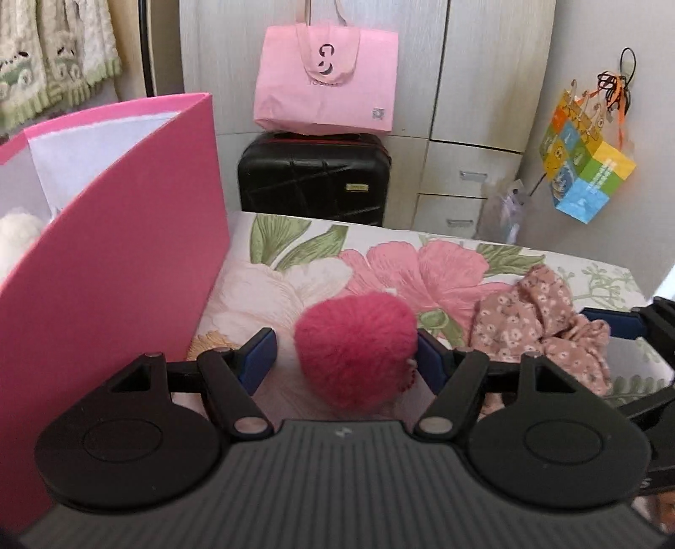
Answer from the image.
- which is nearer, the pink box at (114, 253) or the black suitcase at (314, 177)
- the pink box
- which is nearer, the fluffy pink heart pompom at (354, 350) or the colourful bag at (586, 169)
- the fluffy pink heart pompom
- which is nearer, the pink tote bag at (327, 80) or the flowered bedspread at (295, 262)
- the flowered bedspread
